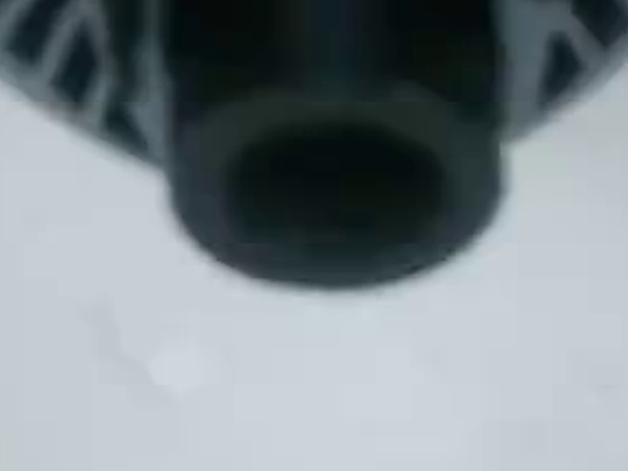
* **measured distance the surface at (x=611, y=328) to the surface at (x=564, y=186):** 0.035 metres
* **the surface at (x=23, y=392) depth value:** 0.221 metres
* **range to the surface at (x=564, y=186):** 0.225 metres
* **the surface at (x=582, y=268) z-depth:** 0.229 metres
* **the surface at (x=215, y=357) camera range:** 0.224 metres
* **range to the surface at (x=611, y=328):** 0.233 metres
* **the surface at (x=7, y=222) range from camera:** 0.214 metres
